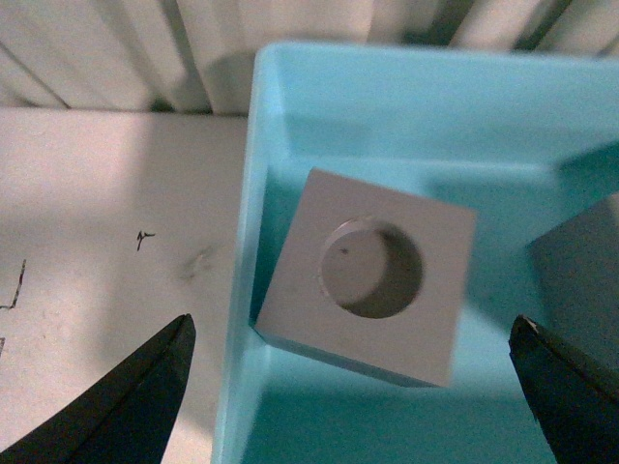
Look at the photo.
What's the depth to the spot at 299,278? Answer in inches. The spot at 299,278 sits about 7.3 in away.
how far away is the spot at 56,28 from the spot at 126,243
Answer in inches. About 5.5 in, straight-line.
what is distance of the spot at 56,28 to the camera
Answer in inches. It's about 9.0 in away.
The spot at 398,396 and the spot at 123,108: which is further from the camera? It's the spot at 123,108.
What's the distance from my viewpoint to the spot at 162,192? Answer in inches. The spot at 162,192 sits about 11.6 in away.
